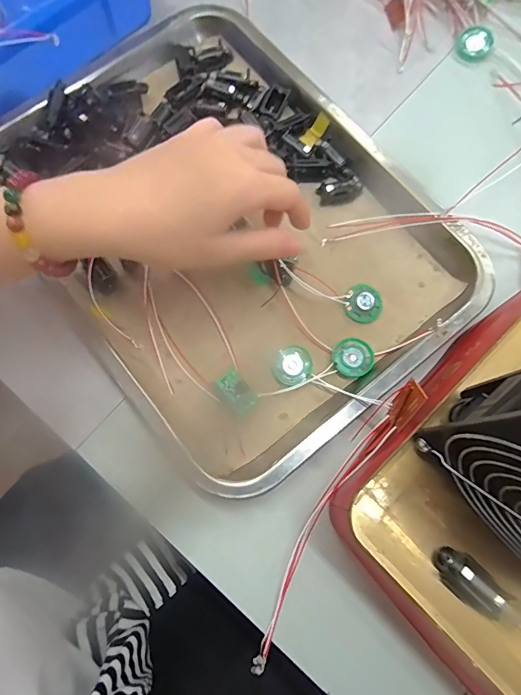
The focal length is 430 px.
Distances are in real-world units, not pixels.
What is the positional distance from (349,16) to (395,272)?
26.1cm

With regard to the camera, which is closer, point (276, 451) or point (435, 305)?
point (276, 451)

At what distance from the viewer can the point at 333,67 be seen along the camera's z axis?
390 mm

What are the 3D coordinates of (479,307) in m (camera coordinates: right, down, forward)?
(0.153, -0.028, 0.304)

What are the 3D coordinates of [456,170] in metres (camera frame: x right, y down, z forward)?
(0.163, -0.147, 0.363)

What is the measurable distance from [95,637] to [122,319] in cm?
25.7

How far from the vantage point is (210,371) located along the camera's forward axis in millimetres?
308

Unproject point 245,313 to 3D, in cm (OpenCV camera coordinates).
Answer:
(-1.1, -2.4, 31.4)

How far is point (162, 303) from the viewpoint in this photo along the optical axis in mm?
314

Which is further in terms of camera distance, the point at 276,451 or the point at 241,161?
the point at 276,451

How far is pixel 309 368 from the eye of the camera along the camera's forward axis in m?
0.30

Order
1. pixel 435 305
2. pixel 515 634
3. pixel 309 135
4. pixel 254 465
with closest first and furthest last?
pixel 515 634, pixel 254 465, pixel 435 305, pixel 309 135

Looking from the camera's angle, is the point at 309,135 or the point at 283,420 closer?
the point at 283,420

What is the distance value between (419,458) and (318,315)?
0.413 feet

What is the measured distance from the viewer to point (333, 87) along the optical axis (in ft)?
1.25

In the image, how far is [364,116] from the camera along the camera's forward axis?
0.37 meters

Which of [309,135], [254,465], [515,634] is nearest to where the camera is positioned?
[515,634]

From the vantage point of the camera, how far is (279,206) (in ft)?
0.85

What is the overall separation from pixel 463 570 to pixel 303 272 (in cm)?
21.2

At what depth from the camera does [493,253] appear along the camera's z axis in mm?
345

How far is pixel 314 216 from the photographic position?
33.6cm

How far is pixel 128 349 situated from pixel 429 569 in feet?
0.74

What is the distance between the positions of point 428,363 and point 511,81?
277 mm
